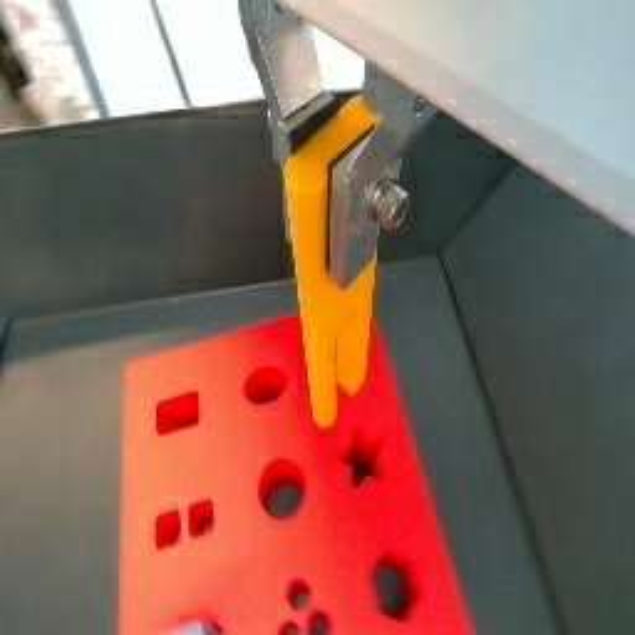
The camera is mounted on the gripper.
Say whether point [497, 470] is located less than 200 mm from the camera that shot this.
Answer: no
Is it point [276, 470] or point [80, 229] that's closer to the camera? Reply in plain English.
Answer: Point [276, 470] is closest.
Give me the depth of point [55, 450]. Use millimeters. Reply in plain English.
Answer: Looks like 361 mm.
